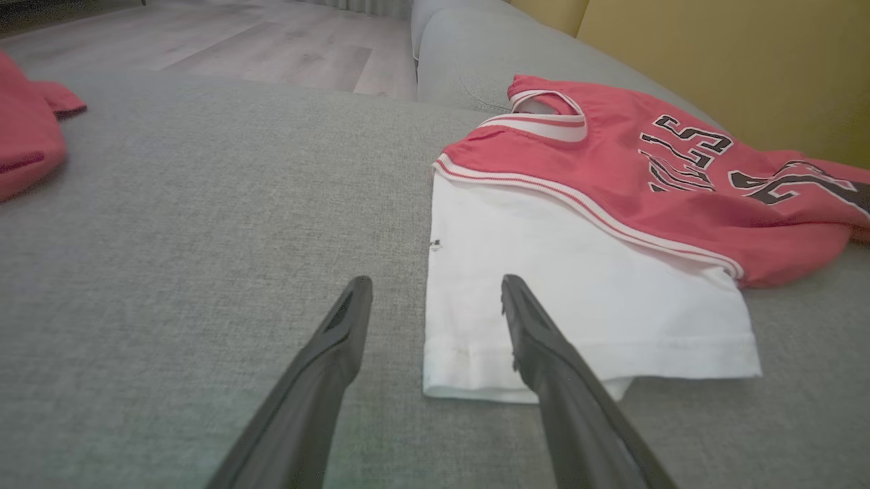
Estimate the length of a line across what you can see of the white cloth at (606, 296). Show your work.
Physical span ≈ 12.9 cm
Edges: (428, 285), (744, 305)
Span in pixels = √((744 - 428)² + (305 - 285)²) = 317 px
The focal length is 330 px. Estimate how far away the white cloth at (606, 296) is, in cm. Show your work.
Distance from the camera = focal length × physical span / span in pixels = 330 × 12.9 / 317 = 13.4 cm
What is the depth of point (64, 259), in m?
0.12
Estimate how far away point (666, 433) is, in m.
0.11
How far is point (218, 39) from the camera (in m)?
1.61
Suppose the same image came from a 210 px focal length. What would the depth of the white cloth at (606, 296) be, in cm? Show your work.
Distance from the camera = focal length × physical span / span in pixels = 210 × 12.9 / 317 = 8.5 cm
